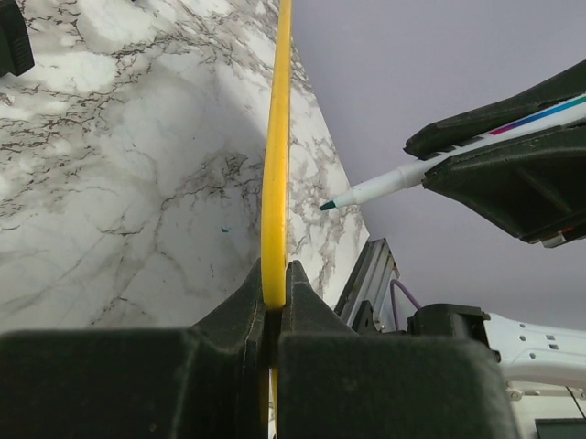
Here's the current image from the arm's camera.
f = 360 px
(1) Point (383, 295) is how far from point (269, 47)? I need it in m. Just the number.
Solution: 0.432
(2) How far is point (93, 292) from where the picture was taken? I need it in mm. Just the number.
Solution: 186
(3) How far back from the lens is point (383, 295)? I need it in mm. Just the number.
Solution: 619
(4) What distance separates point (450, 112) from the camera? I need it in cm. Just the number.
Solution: 58.6
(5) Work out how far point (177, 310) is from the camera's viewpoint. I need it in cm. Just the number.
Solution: 23.0
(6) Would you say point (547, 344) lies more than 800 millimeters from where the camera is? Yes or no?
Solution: no
